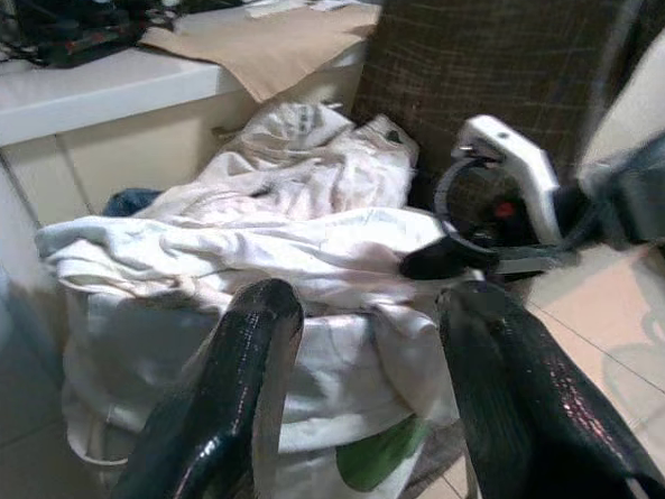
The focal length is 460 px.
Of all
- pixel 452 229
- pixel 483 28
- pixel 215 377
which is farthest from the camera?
pixel 483 28

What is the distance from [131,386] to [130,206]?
22.3 centimetres

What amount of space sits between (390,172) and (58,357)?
0.409m

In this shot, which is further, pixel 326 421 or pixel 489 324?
pixel 326 421

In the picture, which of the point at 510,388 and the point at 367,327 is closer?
the point at 510,388

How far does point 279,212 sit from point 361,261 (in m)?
0.174

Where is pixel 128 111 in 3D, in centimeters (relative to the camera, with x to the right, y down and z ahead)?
(-24.0, -16.3, 53.7)

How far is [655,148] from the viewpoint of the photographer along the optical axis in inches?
10.06

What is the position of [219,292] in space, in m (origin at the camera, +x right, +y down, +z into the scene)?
(-0.081, 0.031, 0.328)

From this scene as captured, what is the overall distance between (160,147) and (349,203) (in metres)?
0.257

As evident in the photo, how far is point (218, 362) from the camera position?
64mm

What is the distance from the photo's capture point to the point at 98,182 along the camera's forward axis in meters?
0.563

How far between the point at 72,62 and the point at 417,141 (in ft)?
1.513

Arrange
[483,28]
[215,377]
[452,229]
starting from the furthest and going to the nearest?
[483,28], [452,229], [215,377]

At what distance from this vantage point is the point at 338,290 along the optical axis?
344 mm

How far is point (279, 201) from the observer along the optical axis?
51.8 centimetres

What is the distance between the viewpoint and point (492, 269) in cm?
31.3

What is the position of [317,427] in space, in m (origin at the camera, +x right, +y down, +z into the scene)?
(-0.012, 0.141, 0.360)

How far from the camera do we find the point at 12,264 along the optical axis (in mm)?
369

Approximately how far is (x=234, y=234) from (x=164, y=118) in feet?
0.978

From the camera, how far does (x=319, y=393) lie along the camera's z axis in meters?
0.355

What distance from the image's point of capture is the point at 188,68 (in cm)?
55.8

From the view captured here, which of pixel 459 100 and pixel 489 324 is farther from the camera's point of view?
pixel 459 100
